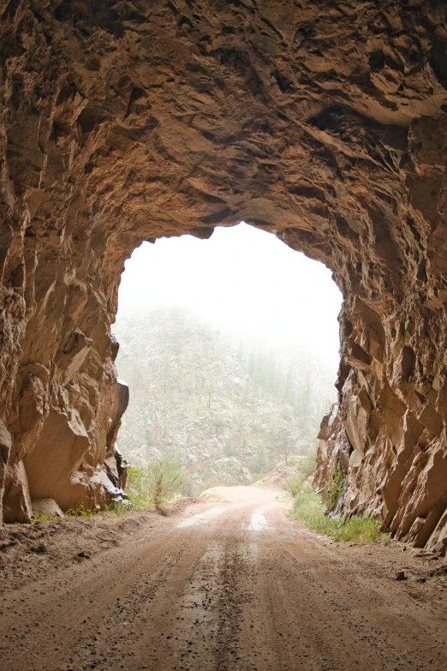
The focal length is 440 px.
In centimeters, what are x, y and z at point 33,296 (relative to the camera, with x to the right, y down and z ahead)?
(-387, -79, 891)

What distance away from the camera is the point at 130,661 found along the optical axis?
323 centimetres

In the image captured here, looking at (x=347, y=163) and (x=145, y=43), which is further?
(x=347, y=163)

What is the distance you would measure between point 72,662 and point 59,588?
2.10 meters

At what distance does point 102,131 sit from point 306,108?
14.4ft

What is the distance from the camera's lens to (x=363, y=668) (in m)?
3.31

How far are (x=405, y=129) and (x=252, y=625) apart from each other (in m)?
8.26

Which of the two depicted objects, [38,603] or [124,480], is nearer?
[38,603]

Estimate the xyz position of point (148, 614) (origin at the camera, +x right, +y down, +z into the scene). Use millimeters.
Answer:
(-742, 2755, 4316)

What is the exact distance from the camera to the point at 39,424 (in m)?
9.39

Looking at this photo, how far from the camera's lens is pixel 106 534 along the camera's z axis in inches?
360

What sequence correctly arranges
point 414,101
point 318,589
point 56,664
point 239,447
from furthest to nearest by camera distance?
point 239,447, point 414,101, point 318,589, point 56,664

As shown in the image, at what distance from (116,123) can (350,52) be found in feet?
16.4

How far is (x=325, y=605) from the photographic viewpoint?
4.93 meters

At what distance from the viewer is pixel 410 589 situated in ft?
19.1

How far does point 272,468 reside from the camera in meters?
58.4

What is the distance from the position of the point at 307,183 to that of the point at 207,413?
197 feet

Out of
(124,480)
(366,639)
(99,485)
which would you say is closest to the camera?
(366,639)

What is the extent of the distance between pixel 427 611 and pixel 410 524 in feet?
16.1

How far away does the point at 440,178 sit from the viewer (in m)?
7.60

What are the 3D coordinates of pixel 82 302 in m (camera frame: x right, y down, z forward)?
(-3.79, -0.90, 11.73)

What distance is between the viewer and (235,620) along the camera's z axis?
14.1 feet

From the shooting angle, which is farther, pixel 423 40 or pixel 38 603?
pixel 423 40
